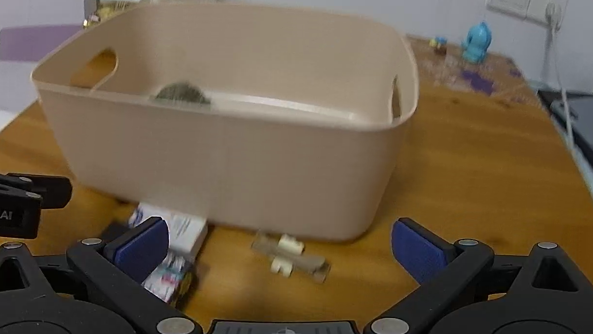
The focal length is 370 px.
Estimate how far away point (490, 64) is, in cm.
56.5
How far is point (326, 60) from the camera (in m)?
0.375
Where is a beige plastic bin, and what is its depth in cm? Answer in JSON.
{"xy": [238, 156], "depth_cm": 21.3}
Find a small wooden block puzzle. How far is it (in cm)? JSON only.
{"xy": [290, 256], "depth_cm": 25.0}
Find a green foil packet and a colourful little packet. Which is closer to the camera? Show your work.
Green foil packet: pixel (183, 94), depth ≈ 38.6 cm
Colourful little packet: pixel (171, 274), depth ≈ 21.5 cm
Depths: 21.5 < 38.6
Answer: colourful little packet
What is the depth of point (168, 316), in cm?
6.1
